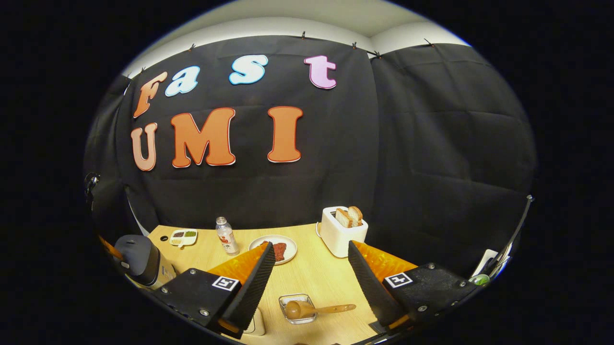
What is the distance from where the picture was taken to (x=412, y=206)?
643 mm

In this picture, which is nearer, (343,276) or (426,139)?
(343,276)

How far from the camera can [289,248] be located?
0.574m

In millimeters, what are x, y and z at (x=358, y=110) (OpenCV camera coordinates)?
(293, -426, 786)

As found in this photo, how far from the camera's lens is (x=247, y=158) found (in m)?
0.696

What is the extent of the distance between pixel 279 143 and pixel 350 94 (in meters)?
0.521

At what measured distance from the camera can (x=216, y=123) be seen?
1.988ft

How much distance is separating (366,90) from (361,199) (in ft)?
2.576

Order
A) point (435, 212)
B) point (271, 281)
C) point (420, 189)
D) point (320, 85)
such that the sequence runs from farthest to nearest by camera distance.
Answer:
point (320, 85) > point (420, 189) > point (435, 212) > point (271, 281)

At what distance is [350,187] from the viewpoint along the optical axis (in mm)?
889

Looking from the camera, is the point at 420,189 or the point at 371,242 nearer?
the point at 420,189

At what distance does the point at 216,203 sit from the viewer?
702 mm

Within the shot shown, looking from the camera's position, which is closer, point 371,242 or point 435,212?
point 435,212

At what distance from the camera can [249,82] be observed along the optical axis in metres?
0.595

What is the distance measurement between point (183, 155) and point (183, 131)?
0.481ft

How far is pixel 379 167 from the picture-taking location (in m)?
0.869

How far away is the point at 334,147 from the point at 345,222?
46.5cm

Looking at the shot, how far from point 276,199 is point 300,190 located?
0.138 m

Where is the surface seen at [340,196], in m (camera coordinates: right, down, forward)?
(0.194, 0.135, 0.886)

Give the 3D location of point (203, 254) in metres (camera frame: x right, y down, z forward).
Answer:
(-0.452, 0.387, 0.477)

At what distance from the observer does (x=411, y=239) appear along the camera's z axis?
2.046 feet

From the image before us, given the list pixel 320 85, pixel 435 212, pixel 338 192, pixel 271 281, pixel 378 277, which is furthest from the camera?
pixel 338 192

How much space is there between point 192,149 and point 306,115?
612mm
